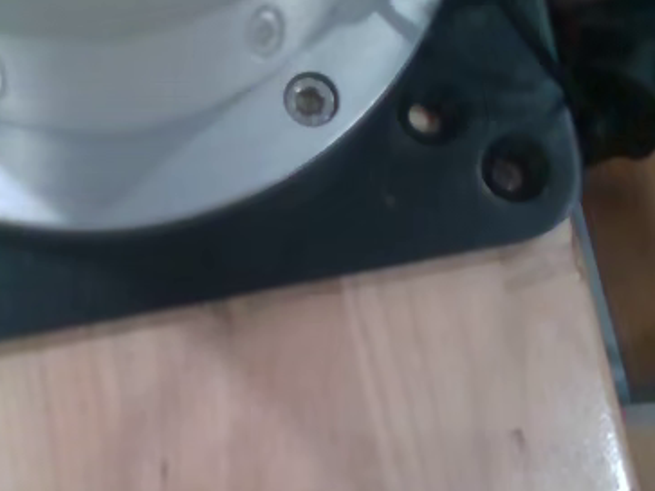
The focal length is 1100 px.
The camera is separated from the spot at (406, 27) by 172 mm.
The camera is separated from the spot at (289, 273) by 184 mm.
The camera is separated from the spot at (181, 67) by 115 mm.
